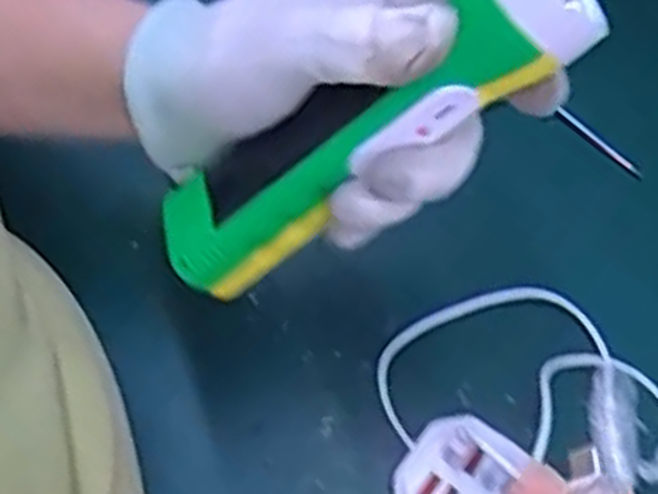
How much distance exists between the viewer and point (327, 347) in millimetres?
446

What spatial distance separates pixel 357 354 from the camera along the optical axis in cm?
44.5

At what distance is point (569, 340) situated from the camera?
0.441 meters

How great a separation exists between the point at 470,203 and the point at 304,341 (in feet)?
0.344

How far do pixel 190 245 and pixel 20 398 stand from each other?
0.247ft

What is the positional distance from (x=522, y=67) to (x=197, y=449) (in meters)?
0.233

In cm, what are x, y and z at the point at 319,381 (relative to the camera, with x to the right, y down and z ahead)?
(-0.4, 5.9, 44.0)

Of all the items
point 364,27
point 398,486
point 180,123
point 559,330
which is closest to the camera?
point 364,27

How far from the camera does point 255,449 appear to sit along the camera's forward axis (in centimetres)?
43.3

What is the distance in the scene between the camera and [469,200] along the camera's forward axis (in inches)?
18.66

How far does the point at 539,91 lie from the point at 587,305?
0.169 metres

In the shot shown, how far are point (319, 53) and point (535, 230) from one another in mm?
206

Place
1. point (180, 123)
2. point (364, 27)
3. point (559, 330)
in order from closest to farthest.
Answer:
point (364, 27), point (180, 123), point (559, 330)

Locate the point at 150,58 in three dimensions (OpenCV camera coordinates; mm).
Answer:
(-61, -64, 338)

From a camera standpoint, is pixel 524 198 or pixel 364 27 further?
pixel 524 198

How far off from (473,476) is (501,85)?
16.8cm

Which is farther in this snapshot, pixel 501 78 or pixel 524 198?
pixel 524 198

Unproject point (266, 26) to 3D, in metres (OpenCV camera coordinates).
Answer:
(-0.019, -0.069, 0.306)

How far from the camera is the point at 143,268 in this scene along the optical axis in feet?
1.540

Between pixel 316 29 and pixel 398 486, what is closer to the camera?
pixel 316 29

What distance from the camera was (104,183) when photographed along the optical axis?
0.479 metres

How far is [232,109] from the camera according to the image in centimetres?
32.6

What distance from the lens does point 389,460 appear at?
42.3cm
